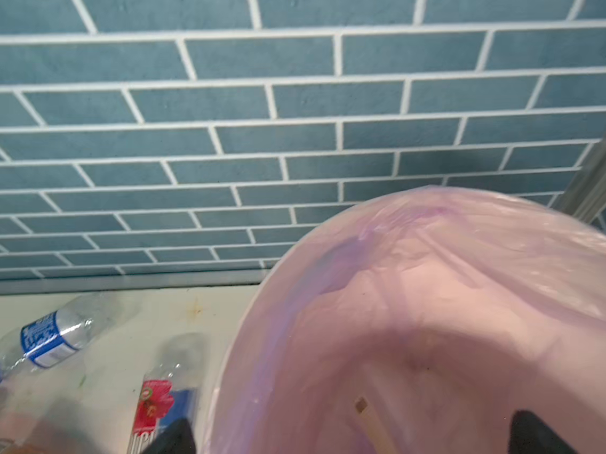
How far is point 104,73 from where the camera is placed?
33.3 cm

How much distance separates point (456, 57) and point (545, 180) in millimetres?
217

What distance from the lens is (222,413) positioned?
171mm

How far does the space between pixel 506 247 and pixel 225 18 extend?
26.0cm

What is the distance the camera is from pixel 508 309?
22.6 cm

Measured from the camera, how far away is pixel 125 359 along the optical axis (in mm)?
514

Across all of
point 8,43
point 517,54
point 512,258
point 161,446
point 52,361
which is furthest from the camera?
point 52,361

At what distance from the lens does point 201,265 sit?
59.0cm

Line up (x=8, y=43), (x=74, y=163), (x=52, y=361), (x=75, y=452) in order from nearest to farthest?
(x=8, y=43)
(x=74, y=163)
(x=75, y=452)
(x=52, y=361)

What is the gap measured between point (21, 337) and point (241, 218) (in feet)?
0.956

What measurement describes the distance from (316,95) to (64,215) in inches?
14.09

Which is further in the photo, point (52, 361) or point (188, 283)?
point (188, 283)

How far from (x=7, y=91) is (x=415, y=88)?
362 millimetres

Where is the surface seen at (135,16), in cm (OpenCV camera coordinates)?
(-12.5, -15.0, 29.5)

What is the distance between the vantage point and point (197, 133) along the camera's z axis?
1.247 feet

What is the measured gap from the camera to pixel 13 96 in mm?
355

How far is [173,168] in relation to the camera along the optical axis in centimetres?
42.1

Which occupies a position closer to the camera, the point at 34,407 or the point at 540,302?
the point at 540,302

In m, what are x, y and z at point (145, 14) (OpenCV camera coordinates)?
(-0.117, -0.151, 0.292)

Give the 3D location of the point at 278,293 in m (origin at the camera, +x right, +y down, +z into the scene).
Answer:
(-0.011, 0.034, 0.196)

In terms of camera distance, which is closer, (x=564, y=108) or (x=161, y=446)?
(x=161, y=446)

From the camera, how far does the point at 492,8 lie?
26.9cm

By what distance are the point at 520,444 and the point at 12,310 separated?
67.9 centimetres
